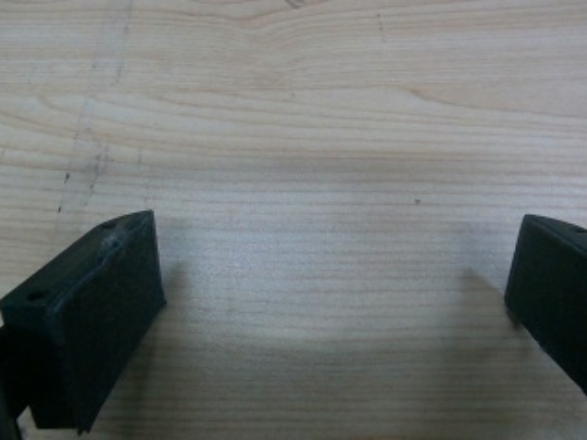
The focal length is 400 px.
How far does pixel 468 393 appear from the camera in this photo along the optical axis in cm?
8.8

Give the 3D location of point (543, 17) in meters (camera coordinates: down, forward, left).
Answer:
(-0.073, 0.141, -0.090)

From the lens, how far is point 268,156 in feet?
0.381

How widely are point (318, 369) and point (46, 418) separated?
0.174ft

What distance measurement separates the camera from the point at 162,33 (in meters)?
0.139

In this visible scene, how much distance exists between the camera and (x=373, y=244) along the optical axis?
0.104 meters

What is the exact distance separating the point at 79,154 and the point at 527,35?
153mm

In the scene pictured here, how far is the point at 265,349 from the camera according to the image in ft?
0.307

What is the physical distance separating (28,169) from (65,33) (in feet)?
0.183

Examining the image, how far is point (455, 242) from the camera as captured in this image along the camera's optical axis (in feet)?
0.341

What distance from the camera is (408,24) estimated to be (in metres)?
0.140

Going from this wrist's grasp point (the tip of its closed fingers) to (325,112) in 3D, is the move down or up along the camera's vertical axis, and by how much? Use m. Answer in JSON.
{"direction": "up", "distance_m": 0.041}

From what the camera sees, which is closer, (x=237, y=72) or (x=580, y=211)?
(x=580, y=211)

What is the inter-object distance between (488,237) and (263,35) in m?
0.098

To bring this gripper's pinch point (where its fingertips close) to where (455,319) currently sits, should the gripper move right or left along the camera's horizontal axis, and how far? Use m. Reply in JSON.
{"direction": "right", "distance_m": 0.028}

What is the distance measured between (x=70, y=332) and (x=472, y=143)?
111 millimetres

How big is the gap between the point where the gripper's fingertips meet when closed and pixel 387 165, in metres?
0.028

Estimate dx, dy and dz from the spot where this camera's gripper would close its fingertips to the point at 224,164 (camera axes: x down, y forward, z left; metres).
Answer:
(-0.024, 0.002, 0.031)

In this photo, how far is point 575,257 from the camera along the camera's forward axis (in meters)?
0.069

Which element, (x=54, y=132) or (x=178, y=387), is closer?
(x=178, y=387)

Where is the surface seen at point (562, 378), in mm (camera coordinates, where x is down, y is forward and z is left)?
(36, 89, -61)

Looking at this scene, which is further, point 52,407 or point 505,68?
point 505,68

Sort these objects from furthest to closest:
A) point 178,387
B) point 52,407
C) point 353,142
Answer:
point 353,142 > point 178,387 > point 52,407

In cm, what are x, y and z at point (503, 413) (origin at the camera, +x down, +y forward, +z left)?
(4.3, 8.6, -4.6)

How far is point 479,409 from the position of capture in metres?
0.087

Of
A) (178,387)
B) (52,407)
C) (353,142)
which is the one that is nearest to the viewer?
(52,407)

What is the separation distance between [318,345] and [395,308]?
0.021 metres
